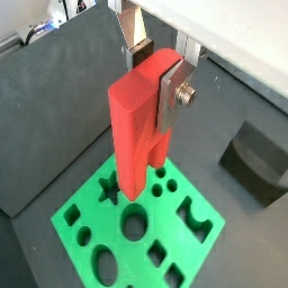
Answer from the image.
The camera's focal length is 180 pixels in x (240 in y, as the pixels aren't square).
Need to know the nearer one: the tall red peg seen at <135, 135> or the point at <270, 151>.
The tall red peg seen at <135, 135>.
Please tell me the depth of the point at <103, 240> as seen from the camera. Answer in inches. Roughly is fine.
12 inches.
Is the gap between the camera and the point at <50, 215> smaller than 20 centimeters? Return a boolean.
False
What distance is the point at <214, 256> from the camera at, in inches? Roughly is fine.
13 inches.
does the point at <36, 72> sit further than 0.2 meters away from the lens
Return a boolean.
True
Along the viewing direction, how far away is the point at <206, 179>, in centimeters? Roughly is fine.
41 centimeters.
